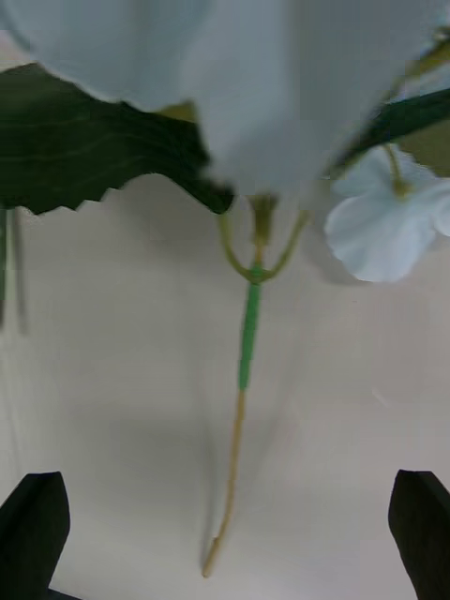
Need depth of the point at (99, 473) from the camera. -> 213 millimetres
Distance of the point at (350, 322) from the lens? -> 151 millimetres
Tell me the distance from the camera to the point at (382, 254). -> 140 millimetres
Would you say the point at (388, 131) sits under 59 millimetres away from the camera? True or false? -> false
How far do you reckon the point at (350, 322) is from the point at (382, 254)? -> 30 millimetres
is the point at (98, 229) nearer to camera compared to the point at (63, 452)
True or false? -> true
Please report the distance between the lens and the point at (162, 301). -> 170 millimetres
